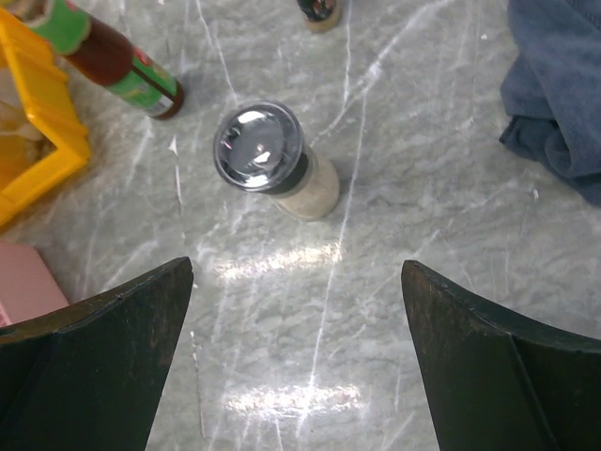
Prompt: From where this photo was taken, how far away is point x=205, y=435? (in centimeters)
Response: Approximately 35.7cm

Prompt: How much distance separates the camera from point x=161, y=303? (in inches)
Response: Approximately 4.8in

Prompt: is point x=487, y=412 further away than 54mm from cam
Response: Yes

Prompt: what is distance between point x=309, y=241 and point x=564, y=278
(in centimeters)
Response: Approximately 21.5cm

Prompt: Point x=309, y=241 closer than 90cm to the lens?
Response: Yes

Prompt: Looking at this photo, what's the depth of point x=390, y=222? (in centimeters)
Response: Approximately 33.7cm

